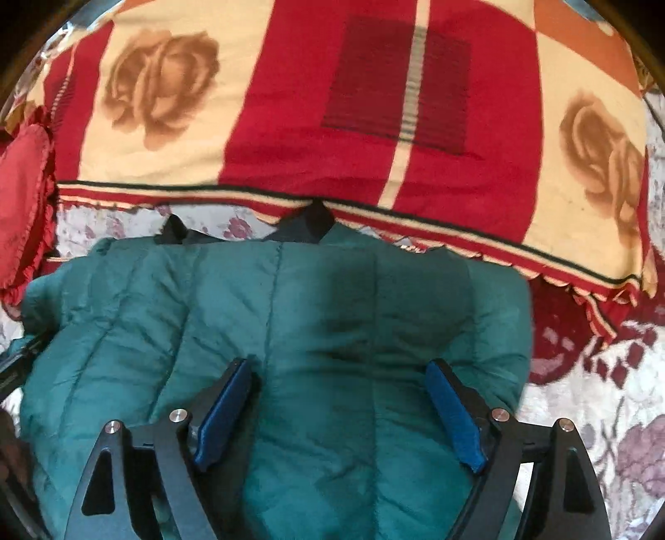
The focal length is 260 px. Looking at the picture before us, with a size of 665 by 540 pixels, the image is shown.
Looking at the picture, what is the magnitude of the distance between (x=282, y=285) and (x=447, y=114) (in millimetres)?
191

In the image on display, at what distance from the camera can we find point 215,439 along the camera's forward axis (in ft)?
0.213

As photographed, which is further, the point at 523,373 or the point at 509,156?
the point at 509,156

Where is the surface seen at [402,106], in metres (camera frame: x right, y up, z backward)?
(0.054, 0.151, -0.161)

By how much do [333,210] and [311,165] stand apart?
0.041 metres

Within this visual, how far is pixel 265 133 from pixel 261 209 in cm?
6.6

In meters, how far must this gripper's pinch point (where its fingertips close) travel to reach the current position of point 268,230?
0.141

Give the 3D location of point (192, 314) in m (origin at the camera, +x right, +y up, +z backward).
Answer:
(-0.074, -0.010, -0.118)

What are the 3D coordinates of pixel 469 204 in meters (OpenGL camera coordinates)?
(0.113, 0.076, -0.187)

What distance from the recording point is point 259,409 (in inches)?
3.70

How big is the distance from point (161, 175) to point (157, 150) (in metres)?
0.029

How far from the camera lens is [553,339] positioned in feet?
0.564

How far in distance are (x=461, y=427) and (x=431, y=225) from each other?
0.171m

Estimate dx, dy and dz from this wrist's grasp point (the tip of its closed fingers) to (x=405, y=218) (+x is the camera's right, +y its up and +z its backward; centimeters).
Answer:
(5.8, 10.0, -7.2)

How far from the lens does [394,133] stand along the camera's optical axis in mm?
170

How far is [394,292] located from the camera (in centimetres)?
11.8

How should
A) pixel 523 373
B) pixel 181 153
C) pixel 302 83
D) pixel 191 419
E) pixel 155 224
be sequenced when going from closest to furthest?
pixel 191 419
pixel 523 373
pixel 302 83
pixel 181 153
pixel 155 224

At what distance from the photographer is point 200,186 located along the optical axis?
189mm

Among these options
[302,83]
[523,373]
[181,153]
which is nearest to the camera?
[523,373]

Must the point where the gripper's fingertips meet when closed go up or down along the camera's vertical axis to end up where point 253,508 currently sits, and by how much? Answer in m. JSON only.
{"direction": "down", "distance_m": 0.039}

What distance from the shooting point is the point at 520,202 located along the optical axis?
0.578 ft

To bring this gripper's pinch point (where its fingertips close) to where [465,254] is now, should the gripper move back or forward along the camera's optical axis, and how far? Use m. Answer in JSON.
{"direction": "forward", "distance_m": 0.079}

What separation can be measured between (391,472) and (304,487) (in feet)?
0.106

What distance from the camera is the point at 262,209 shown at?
0.666ft

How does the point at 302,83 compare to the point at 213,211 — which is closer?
the point at 302,83

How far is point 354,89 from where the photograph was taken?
15.8 centimetres
